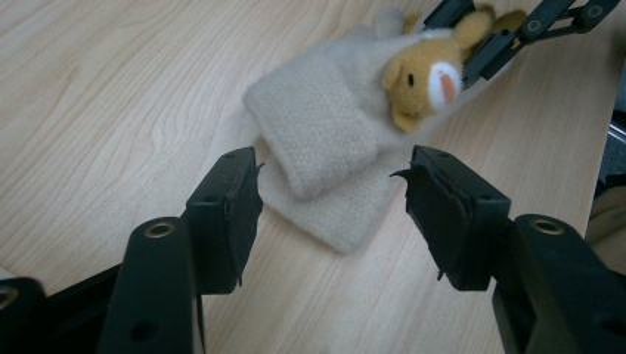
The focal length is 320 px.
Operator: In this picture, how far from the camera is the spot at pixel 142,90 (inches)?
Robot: 8.4 inches
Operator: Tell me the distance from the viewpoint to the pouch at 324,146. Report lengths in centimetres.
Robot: 17.3 centimetres
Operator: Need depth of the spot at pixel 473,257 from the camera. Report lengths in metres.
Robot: 0.080 metres
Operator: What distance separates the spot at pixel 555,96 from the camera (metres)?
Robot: 0.259 metres
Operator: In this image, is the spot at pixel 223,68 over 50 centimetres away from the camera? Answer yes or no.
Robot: No
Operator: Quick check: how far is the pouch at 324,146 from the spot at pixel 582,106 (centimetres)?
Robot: 23.4 centimetres
